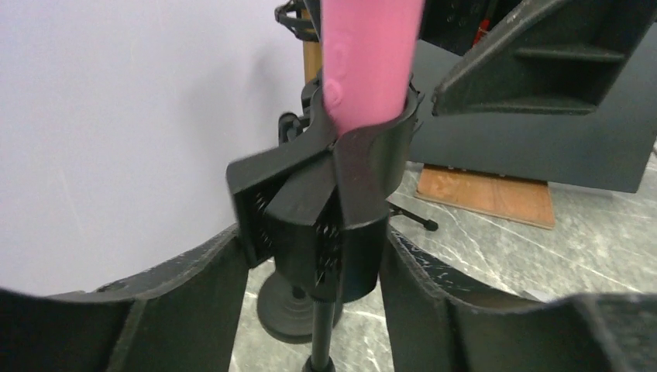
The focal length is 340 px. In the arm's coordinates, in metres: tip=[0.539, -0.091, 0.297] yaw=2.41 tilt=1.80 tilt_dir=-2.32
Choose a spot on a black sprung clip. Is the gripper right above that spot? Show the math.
Black sprung clip: pixel (311, 187)
Where the gripper would land: (313, 227)
Gap right in the picture: about 0.003 m
Gap up in the picture: about -0.028 m, after correcting for the viewing angle (in raw pixels, the point is above the landing spot)
Picture right, in the arm's axes = (cos(yaw), sin(yaw)) = (cos(2.41), sin(2.41)) = (-0.744, 0.668)
Picture up, in the arm's axes = (-sin(yaw), cos(yaw)) = (-0.668, -0.744)
Move = gap right * picture right + gap up * picture up = 0.003 * (-0.744, 0.668) + (-0.028) * (-0.668, -0.744) = (0.016, 0.023) m
New position = tip + move = (0.539, -0.091) + (0.016, 0.023) = (0.555, -0.068) m
Length of the move = sqrt(0.016^2 + 0.023^2) = 0.028 m
Lined up (within 0.02 m)? 0.028 >= 0.02, so no
